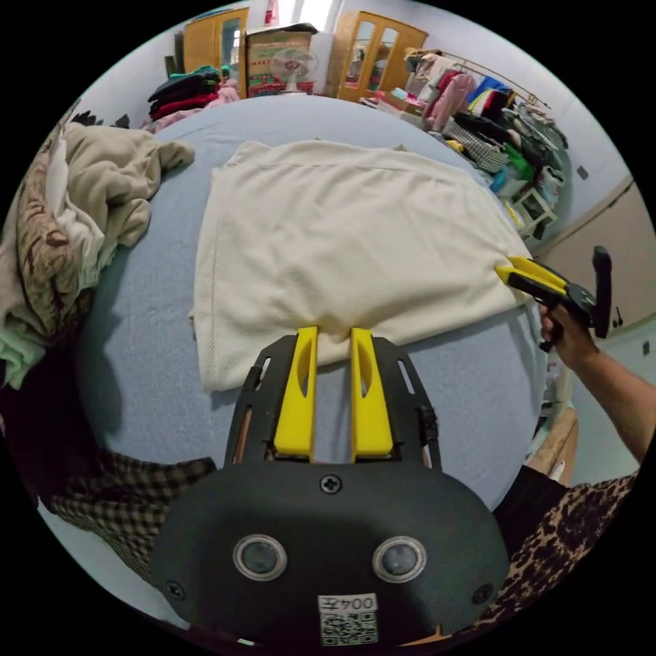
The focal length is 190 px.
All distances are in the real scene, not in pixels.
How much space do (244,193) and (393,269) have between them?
0.218 m

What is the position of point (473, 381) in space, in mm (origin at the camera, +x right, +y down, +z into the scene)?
(193, 64, 211)

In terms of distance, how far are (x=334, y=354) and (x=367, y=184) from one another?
0.264 metres

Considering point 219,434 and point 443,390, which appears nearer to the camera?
point 219,434

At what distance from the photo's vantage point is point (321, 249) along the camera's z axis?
194 mm

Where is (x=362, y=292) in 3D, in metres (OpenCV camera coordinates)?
(0.033, -0.041, 0.186)

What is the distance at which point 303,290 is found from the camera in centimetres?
18.3

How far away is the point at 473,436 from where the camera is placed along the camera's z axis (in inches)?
7.69

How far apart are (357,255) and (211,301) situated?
0.512 ft

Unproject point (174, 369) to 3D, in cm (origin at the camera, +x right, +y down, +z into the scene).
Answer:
(-16.6, 3.8, 16.5)

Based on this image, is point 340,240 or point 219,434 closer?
point 219,434

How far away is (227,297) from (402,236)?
0.714 ft

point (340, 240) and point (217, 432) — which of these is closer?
point (217, 432)

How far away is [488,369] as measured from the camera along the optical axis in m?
0.219

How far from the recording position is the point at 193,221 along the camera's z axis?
204mm

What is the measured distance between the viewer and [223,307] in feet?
0.542

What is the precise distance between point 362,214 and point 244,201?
6.04 inches

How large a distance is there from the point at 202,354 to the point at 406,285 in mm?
214

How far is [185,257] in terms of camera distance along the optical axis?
192 mm

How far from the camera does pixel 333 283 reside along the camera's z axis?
0.609 feet

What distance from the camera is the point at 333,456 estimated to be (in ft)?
0.588
